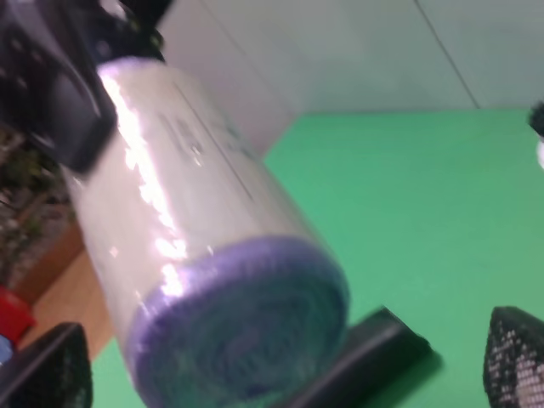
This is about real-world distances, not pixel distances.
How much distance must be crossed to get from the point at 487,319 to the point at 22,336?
3106mm

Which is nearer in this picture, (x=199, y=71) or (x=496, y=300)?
(x=496, y=300)

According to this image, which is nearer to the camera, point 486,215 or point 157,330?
point 157,330

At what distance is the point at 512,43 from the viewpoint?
1.714 ft

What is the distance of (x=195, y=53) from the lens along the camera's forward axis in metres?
0.989

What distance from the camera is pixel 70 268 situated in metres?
3.239

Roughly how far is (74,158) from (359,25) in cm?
55.6

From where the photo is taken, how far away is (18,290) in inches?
125.14

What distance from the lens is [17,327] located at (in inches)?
118.24

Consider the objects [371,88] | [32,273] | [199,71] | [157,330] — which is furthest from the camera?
[32,273]

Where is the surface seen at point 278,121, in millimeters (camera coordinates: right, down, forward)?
(8, -159, 978)

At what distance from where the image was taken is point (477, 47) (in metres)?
0.555

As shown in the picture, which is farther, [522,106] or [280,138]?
[280,138]

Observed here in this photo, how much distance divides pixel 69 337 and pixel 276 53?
76.7cm

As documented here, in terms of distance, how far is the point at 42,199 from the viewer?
3.304m

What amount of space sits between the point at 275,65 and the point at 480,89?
354mm

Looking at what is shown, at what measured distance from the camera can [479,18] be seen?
20.78 inches

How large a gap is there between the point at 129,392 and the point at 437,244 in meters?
0.430

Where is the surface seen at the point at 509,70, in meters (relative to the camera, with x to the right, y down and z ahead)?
(0.248, -0.141, 0.550)

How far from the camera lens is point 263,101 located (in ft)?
3.144

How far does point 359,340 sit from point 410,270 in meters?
0.105

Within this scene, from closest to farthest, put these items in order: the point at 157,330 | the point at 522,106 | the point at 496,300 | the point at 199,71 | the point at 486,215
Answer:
the point at 157,330
the point at 496,300
the point at 486,215
the point at 522,106
the point at 199,71

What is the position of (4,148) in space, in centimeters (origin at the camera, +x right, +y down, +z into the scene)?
(-164.2, -34.6, 319.1)
